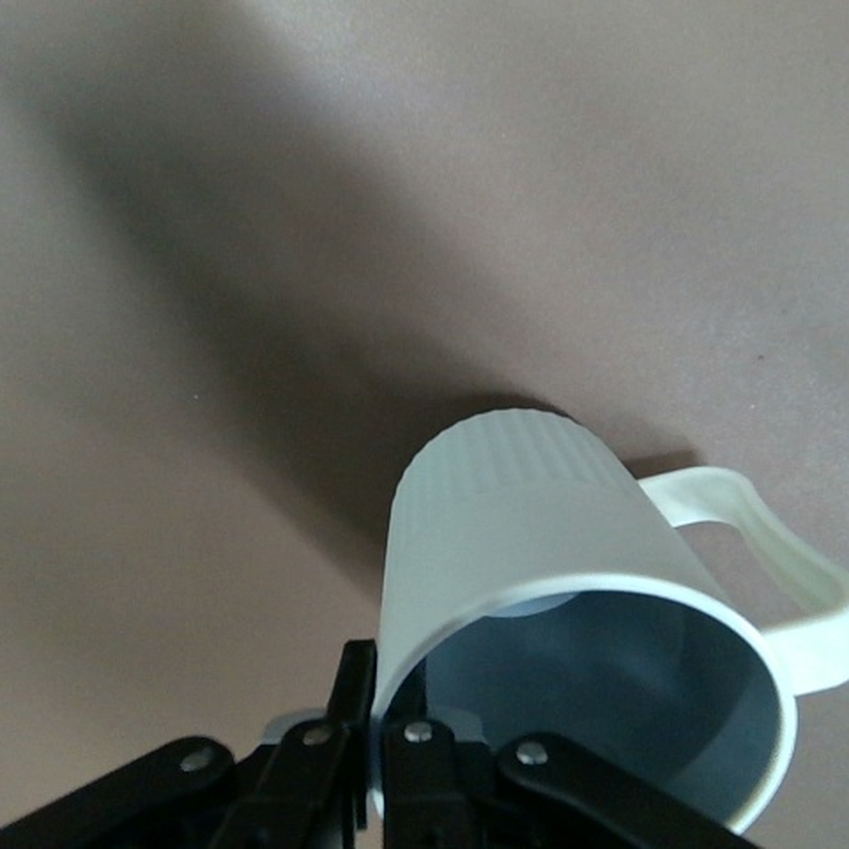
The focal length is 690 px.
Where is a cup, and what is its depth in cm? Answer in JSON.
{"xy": [503, 632], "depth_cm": 21.6}
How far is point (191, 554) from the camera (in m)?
0.255
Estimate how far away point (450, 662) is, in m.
0.199
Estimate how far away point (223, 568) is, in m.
0.253
